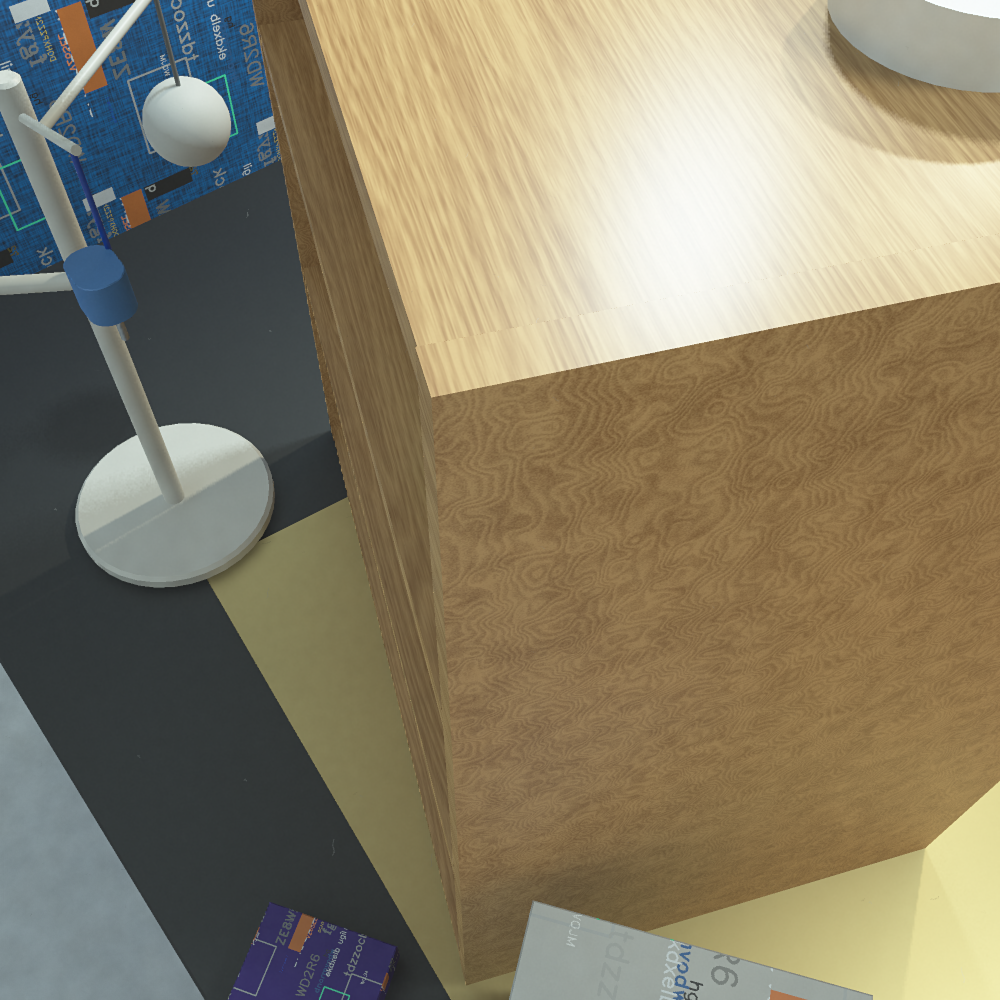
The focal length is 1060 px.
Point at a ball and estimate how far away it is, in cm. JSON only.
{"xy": [186, 121], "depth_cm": 68.0}
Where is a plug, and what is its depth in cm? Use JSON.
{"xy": [101, 287], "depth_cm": 53.2}
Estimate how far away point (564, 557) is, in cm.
26.6
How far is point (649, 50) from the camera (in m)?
0.271
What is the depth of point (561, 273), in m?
0.224
